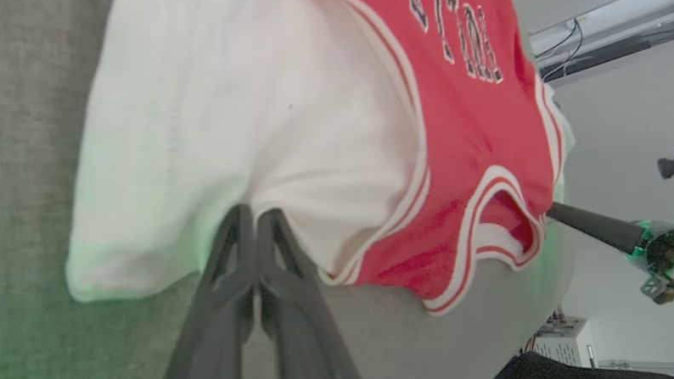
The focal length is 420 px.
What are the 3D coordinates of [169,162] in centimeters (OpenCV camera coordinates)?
(-4.0, -0.6, 9.4)

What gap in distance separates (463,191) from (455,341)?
75mm

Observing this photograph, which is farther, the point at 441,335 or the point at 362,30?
the point at 441,335

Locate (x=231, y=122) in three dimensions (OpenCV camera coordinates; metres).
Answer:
(-0.028, -0.018, 0.107)

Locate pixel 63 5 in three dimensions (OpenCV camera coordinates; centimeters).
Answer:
(-6.3, -4.2, 8.3)

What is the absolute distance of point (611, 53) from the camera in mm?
1280

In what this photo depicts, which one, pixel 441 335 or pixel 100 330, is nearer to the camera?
pixel 100 330

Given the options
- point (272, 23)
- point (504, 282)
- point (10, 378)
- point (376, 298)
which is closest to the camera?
point (10, 378)

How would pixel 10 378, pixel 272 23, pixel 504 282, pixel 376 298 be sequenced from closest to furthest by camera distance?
pixel 10 378 → pixel 272 23 → pixel 376 298 → pixel 504 282

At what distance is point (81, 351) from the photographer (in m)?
0.084

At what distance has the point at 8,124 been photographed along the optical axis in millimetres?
73

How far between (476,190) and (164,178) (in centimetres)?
18.1

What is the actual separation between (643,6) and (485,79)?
4.012 ft

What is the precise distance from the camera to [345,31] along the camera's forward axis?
150 mm

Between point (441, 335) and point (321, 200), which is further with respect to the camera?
point (441, 335)

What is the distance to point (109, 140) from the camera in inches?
3.35

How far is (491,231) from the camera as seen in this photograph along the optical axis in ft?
0.856

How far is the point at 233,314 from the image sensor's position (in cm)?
6.9

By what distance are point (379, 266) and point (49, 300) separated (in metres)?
0.110

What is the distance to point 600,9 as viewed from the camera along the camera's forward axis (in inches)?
49.37

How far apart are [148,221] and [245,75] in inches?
1.96

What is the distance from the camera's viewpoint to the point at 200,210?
99 millimetres

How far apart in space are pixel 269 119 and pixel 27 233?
0.068 m
